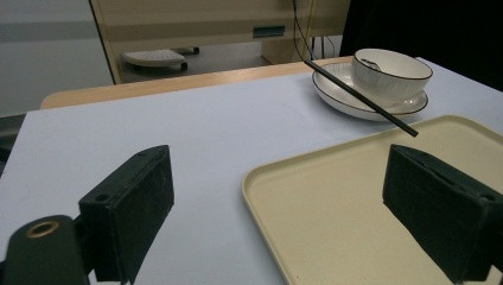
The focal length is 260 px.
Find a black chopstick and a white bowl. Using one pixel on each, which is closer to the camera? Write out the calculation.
Black chopstick: pixel (313, 65), depth ≈ 44.7 cm
White bowl: pixel (390, 83), depth ≈ 35.8 cm
Compare the depths: 35.8 < 44.7
Closer: white bowl
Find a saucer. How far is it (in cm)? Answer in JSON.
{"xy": [358, 109], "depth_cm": 35.5}
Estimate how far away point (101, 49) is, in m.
1.194
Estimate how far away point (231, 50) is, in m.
2.216
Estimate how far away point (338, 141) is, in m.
0.345
